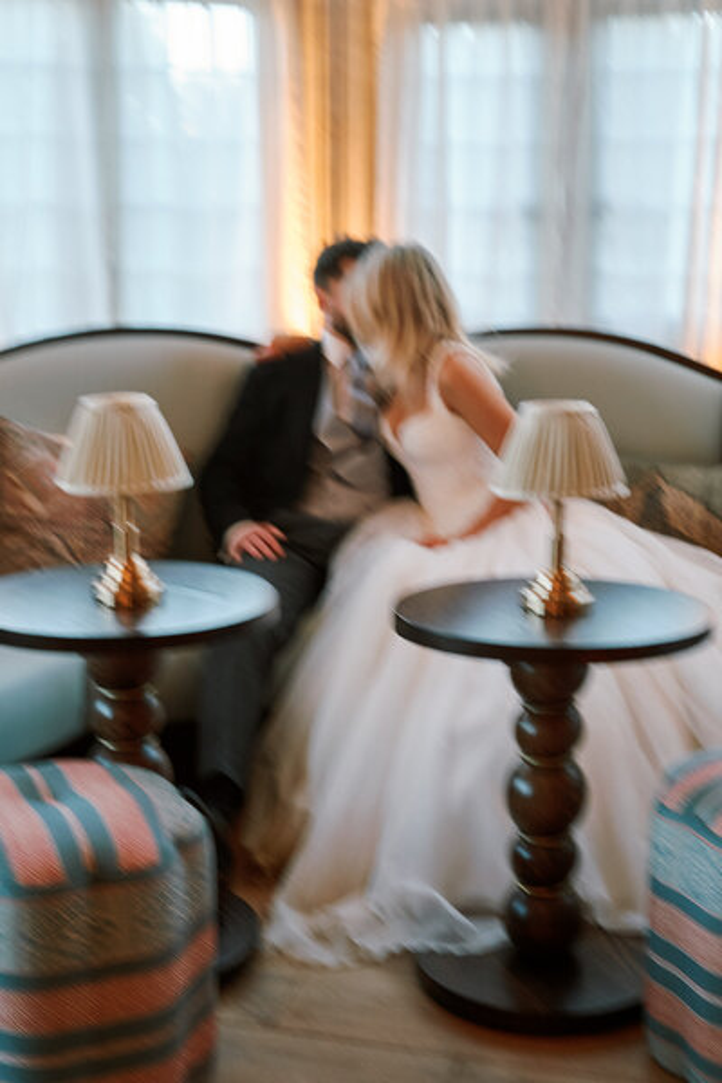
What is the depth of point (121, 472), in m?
2.102
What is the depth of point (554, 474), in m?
1.978
